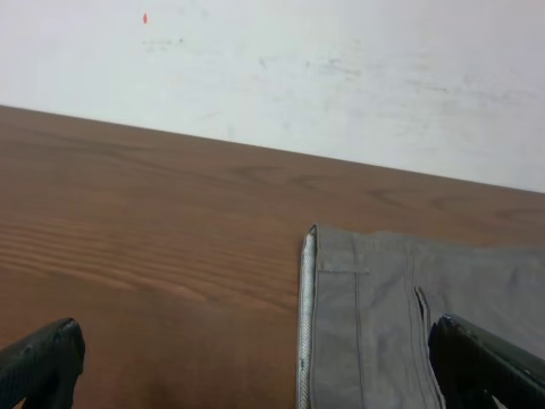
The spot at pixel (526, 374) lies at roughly 6.7 cm from the camera.
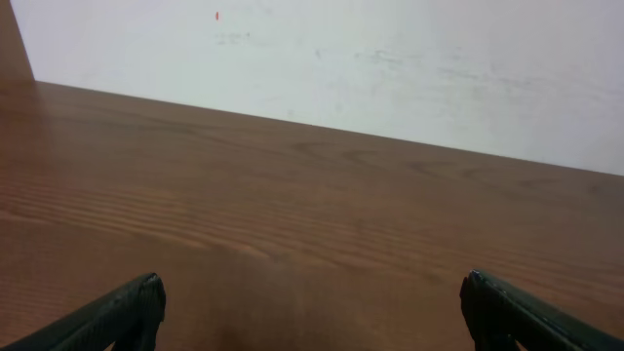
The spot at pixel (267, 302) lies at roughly 27.7 cm from the camera.
